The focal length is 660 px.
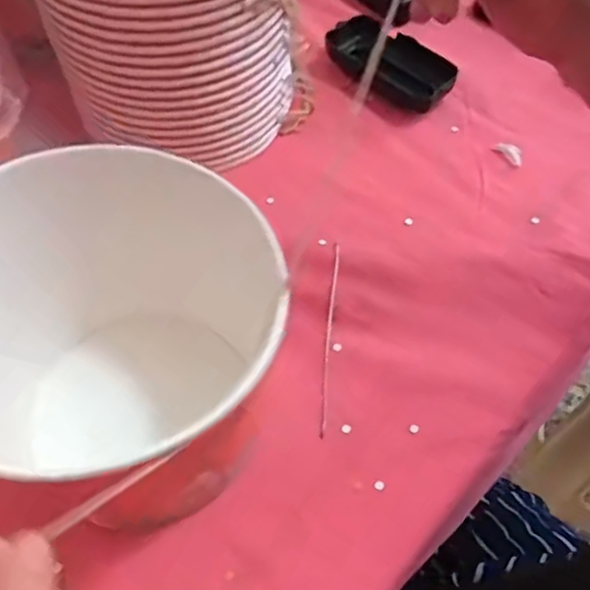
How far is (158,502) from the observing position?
353 millimetres

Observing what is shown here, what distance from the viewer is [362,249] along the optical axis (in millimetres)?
459

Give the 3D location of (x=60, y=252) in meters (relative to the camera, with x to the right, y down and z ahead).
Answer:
(-0.123, -0.022, 0.357)

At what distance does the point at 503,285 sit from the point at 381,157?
0.14m

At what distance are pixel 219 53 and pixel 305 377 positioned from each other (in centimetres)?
21.2

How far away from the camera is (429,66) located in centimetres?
52.6

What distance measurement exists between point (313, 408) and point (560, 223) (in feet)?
0.74

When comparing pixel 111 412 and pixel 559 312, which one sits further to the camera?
pixel 559 312

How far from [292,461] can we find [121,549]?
102mm

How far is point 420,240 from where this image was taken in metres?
0.46

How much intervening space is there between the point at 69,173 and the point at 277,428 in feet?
0.58

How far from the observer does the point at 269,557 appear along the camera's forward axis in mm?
350

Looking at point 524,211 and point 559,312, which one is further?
point 524,211

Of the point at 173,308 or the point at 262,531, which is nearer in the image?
the point at 262,531

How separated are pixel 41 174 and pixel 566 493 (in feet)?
2.77

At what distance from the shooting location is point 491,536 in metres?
0.53

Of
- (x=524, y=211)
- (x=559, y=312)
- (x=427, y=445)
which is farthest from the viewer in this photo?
(x=524, y=211)

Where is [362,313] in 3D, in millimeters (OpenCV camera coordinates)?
(45, 13, 432)

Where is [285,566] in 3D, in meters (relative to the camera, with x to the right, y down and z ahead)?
(-0.005, 0.147, 0.349)

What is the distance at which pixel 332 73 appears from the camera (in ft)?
1.81

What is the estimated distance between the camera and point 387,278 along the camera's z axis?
1.466 ft

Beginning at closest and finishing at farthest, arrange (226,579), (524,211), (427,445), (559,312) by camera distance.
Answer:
(226,579)
(427,445)
(559,312)
(524,211)

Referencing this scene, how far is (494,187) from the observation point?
489 millimetres
